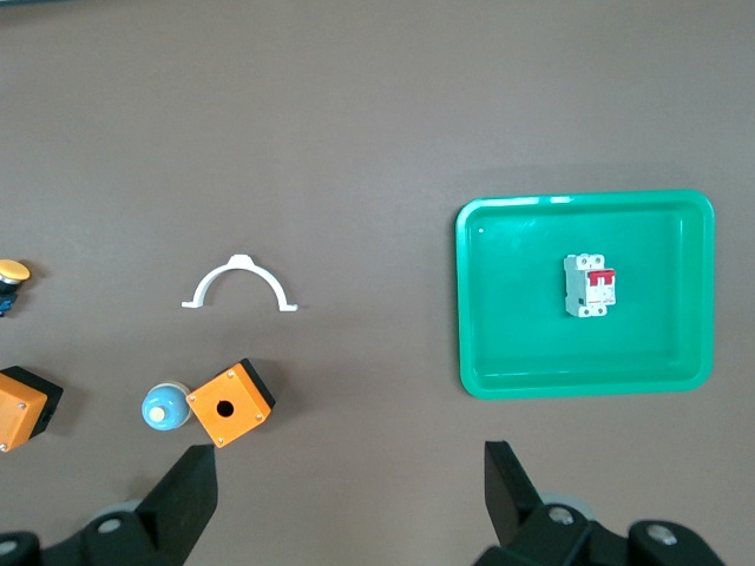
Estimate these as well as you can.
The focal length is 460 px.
Question: the green tray, width
Answer: about 33.0 cm

Question: From this vantage point, how far off is the green tray?
Answer: about 62.0 cm

Question: distance the circuit breaker at x=589, y=285 and the green tray at x=507, y=342
Answer: about 13.1 cm

